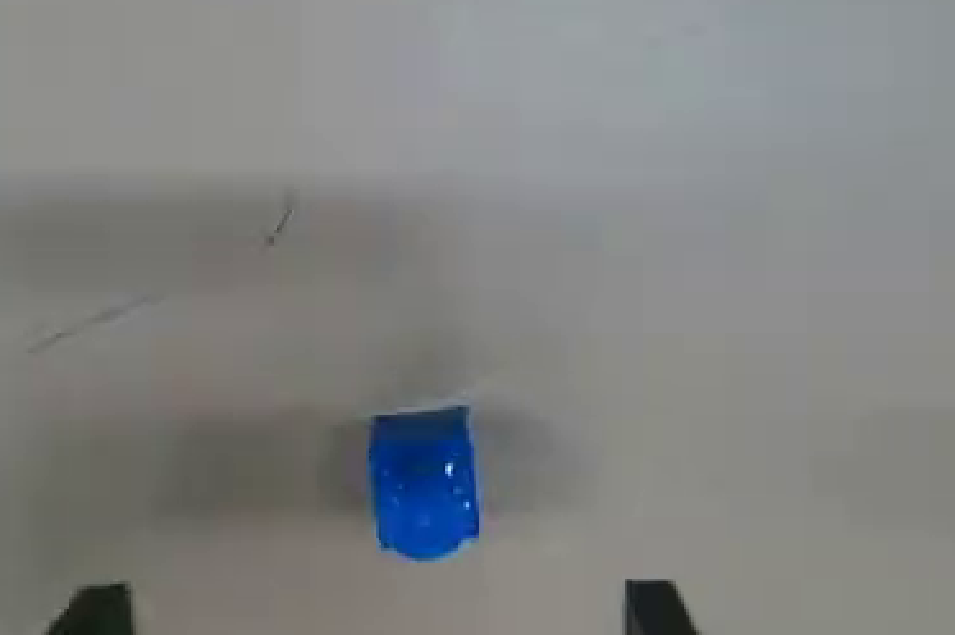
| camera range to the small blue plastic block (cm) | 27 |
